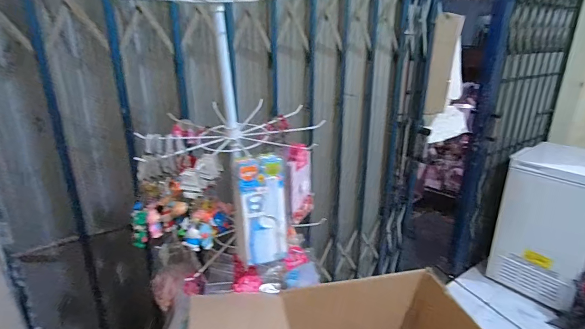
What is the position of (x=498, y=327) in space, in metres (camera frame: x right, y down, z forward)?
(1.109, 0.879, 1.782)

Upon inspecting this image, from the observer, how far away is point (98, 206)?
921 millimetres

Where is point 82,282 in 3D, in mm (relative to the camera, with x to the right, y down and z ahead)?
(-557, 313, 927)

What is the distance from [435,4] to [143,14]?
3.559ft

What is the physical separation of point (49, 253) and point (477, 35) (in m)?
2.140

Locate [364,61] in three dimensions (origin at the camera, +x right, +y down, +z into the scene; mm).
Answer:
(268, -386, 1251)

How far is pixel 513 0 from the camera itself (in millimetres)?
1651

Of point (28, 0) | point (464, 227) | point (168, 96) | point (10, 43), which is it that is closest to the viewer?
point (28, 0)

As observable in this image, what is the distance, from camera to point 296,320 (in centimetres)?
70.5

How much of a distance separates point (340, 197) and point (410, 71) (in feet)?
1.946

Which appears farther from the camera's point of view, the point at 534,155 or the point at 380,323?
the point at 534,155

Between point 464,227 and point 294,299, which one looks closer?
point 294,299

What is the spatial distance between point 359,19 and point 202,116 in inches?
25.77

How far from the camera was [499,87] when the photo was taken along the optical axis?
1.792 metres

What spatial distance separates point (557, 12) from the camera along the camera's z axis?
1934 millimetres

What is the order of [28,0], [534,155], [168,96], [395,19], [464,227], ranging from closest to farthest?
1. [28,0]
2. [168,96]
3. [395,19]
4. [534,155]
5. [464,227]

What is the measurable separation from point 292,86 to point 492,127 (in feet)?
4.114

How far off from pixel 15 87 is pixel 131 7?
316 mm

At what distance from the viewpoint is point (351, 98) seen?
1271 mm

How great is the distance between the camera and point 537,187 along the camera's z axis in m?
1.801

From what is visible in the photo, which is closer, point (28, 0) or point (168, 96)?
point (28, 0)

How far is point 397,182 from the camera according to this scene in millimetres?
1536

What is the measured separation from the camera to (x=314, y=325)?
0.716m
